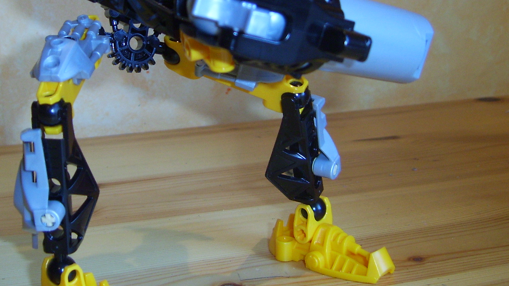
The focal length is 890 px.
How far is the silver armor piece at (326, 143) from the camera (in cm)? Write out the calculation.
Opposite edges: (324, 98), (325, 177)
Actual size: about 3.0 cm
Apparent size = sqrt((325 - 324)^2 + (177 - 98)^2) = 79 px
Distance = focal length * actual size / apparent size = 890 * 3.0 / 79 = 33.8 cm
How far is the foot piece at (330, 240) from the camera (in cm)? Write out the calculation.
Opposite edges: (273, 227), (394, 266)
Actual size: about 5.1 cm
Apparent size = sqrt((394 - 273)^2 + (266 - 227)^2) = 127 px
Distance = focal length * actual size / apparent size = 890 * 5.1 / 127 = 35.7 cm
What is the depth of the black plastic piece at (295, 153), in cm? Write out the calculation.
Opposite edges: (307, 89), (321, 216)
Actual size: about 4.9 cm
Apparent size = sqrt((321 - 307)^2 + (216 - 89)^2) = 128 px
Distance = focal length * actual size / apparent size = 890 * 4.9 / 128 = 34.1 cm
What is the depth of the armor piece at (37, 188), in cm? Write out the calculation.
Opposite edges: (23, 130), (53, 230)
Actual size: about 3.4 cm
Apparent size = sqrt((53 - 23)^2 + (230 - 130)^2) = 104 px
Distance = focal length * actual size / apparent size = 890 * 3.4 / 104 = 29.1 cm
